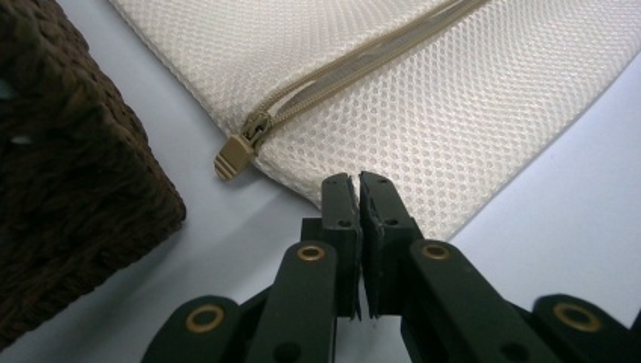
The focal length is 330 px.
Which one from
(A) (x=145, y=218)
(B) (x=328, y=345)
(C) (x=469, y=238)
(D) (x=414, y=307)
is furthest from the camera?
(C) (x=469, y=238)

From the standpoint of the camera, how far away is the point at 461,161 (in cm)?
12.8

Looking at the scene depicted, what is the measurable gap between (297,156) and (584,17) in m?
0.184

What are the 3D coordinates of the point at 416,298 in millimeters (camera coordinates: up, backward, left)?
(-23, -65, -19)

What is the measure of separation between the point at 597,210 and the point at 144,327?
163 millimetres

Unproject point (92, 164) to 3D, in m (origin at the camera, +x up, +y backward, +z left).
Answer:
(0.004, -0.067, 0.047)

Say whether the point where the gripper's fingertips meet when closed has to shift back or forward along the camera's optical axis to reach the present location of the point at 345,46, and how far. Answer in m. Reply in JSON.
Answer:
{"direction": "forward", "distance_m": 0.025}

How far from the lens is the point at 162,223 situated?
0.316ft

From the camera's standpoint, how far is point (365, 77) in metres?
0.138

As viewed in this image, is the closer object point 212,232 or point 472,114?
point 212,232

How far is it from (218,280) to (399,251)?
59 mm

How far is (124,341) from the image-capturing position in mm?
91

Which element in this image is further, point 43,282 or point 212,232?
point 212,232

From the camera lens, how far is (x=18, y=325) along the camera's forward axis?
0.085 meters

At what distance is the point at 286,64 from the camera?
13.4 cm

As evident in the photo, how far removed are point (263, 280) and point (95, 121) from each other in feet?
0.210

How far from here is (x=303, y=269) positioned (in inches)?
2.49

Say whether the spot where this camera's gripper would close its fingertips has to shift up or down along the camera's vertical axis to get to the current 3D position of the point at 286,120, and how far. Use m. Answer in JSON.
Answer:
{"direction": "up", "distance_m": 0.030}

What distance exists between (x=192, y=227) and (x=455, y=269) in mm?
83

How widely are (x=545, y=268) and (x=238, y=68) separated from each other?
0.455 ft

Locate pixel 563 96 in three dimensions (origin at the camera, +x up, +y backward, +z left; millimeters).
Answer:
(40, -150, -112)

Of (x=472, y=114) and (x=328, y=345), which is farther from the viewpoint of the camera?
(x=472, y=114)

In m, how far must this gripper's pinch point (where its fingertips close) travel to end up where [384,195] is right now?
0.030

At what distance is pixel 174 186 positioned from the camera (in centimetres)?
11.1

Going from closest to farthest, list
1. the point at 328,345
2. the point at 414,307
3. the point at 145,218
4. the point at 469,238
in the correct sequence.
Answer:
the point at 328,345 < the point at 414,307 < the point at 145,218 < the point at 469,238

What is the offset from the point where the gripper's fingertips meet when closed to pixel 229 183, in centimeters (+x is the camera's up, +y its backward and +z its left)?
(0.7, -0.4, 4.3)

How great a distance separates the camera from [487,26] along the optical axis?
16.7 cm
